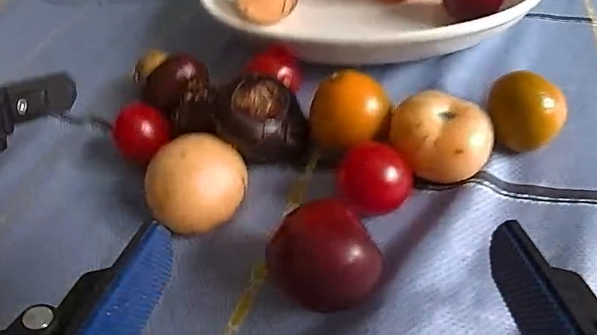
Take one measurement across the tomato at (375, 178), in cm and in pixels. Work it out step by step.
Real size: about 3.0 cm
Edges: (347, 151), (401, 204)
Size in the image = sqrt((401 - 347)^2 + (204 - 151)^2) = 76 px
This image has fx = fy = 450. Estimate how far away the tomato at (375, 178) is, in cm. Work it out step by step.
Depth = focal length * real size / size in the image = 450 * 3.0 / 76 = 17.8 cm
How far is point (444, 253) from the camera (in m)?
0.163
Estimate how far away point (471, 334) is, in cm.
13.6
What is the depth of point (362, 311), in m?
0.150
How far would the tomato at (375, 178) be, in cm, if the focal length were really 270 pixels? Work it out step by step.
Depth = focal length * real size / size in the image = 270 * 3.0 / 76 = 10.7 cm
